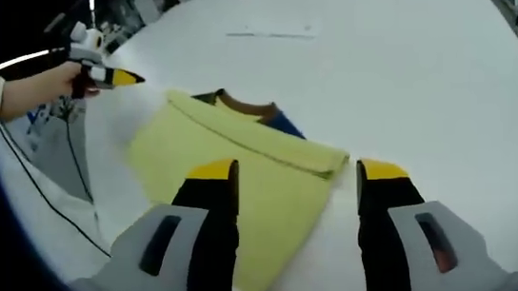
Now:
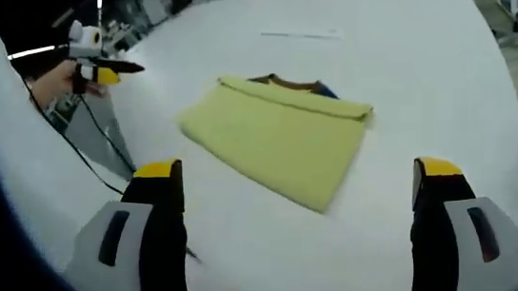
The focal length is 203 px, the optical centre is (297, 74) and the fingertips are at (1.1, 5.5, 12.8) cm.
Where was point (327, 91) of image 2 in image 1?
[282, 120]
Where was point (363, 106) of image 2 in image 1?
[331, 155]
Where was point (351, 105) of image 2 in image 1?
[313, 149]
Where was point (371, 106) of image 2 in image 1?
[345, 155]
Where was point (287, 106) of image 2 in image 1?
[228, 141]
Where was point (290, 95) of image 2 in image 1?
[233, 124]
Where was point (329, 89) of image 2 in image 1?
[286, 117]
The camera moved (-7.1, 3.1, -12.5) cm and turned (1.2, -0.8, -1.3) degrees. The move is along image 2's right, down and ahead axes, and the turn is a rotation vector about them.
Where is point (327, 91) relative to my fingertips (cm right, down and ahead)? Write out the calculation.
In image 1: (282, 120)
Lens distortion: small
Without the rotation = (282, 120) rotated by (-1.2, 0.8, 1.3) degrees = (284, 124)
Shift in x = 284 - 327 = -43 px
Pixels from centre = 284 - 297 = -13 px
Depth = (focal length · move right - pixels from centre · move ahead) / shift = (203 · (-7.1) - (-13) · (-12.5)) / (-43) = (-1441.3 - 162.5) / (-43) = -1603.8 / (-43) = 37.3 cm
Right of the camera = (x - centre x) · depth / focal length = (327 - 297) · 37.3 / 203 = 5.5 cm
Down from the camera = (y - centre y) · depth / focal length = (91 - 74) · 37.3 / 203 = 3.1 cm
From the fingertips = (right, down, depth) - fingertips = (5.5, 3.1, 37.3) - (1.1, 5.5, 12.8) = (4.4, -2.4, 24.5) cm
Between the fingers? no
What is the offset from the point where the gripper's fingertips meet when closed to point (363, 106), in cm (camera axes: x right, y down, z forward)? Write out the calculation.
In image 1: (331, 155)
Lens distortion: small
Without the rotation = (331, 155) rotated by (-1.2, 0.8, 1.3) degrees = (332, 161)
Shift in y = 161 - 106 = 55 px
Pixels from centre = 161 - 74 = 87 px
Depth = (focal length · move down - pixels from centre · move ahead) / shift = (203 · 3.1 - 87 · (-12.5)) / 55 = (629.3 - (-1087.5)) / 55 = 1716.8 / 55 = 31.2 cm
Right of the camera ≈ 10.6 cm
Down from the camera ≈ 5.3 cm
From the fingertips = (right, down, depth) - fingertips = (10.6, 5.3, 31.2) - (1.1, 5.5, 12.8) = (9.5, -0.2, 18.4) cm
Between the fingers? no
